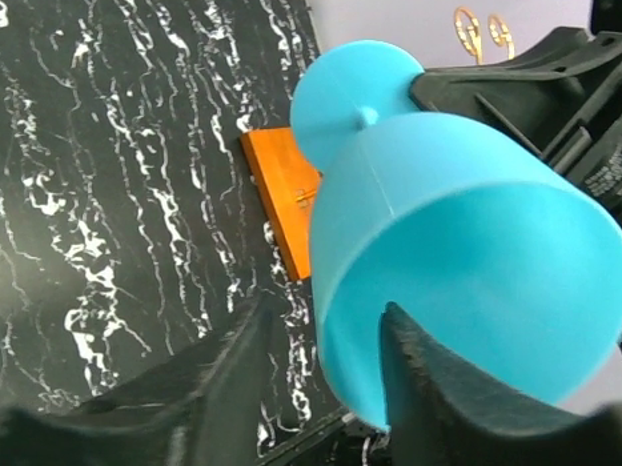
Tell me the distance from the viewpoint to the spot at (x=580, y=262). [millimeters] It's roughly 139 mm from the lens.
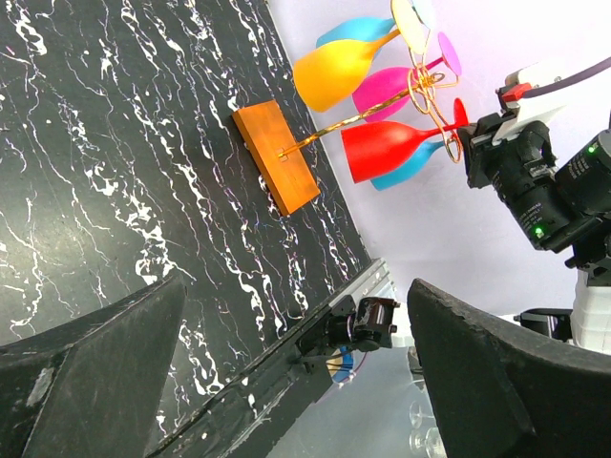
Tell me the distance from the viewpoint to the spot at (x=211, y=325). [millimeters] It's roughly 545 mm from the lens.
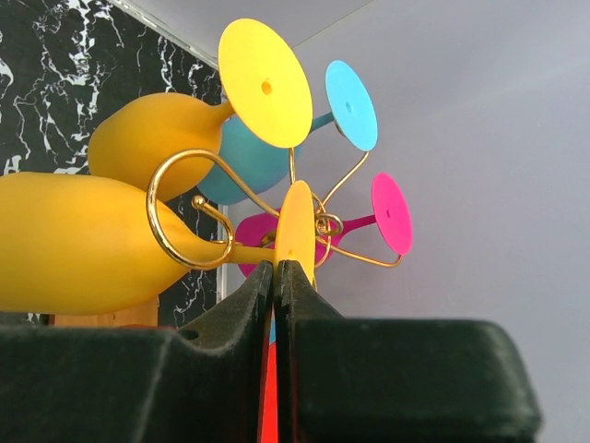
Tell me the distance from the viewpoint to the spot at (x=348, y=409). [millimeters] It's roughly 29 mm from the lens.
